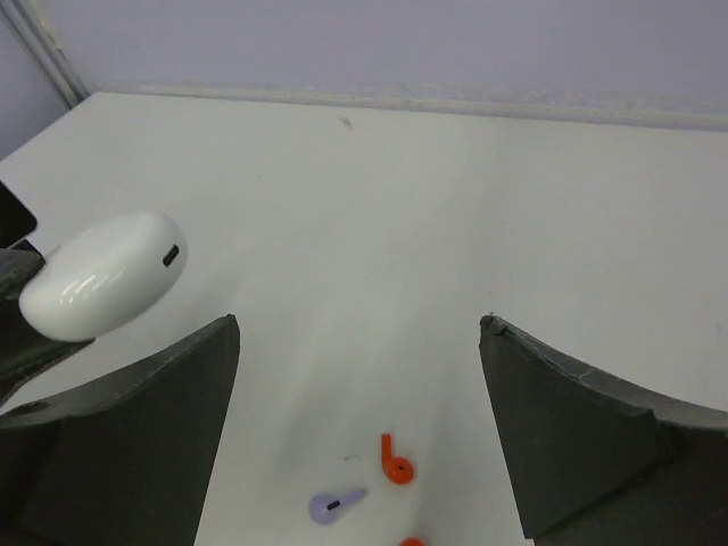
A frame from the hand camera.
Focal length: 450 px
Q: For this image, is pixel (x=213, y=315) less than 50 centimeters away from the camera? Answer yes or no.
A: yes
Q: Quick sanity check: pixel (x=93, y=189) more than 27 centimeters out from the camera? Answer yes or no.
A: yes
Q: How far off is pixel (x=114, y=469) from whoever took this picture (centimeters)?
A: Close to 7.4 centimeters.
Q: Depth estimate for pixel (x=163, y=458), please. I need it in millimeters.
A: Maybe 93 millimeters.
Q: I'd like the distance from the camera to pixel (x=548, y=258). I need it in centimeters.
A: Estimated at 35.0 centimeters.
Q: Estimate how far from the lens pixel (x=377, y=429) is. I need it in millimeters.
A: Roughly 280 millimeters.
